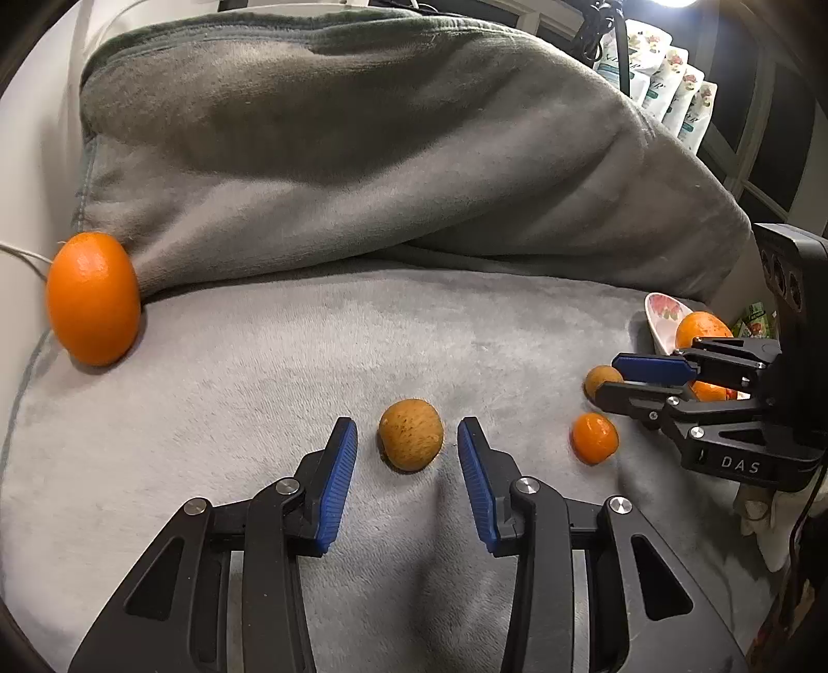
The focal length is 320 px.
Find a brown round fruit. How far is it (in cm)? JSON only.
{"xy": [602, 372], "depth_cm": 17.0}
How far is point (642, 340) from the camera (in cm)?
23.7
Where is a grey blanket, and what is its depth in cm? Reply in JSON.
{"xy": [246, 146], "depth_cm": 14.7}
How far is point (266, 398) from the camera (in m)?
0.138
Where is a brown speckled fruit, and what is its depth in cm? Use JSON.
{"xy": [409, 424], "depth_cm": 12.2}
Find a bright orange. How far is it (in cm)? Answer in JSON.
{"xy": [593, 430], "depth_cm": 14.1}
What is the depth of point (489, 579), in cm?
9.9
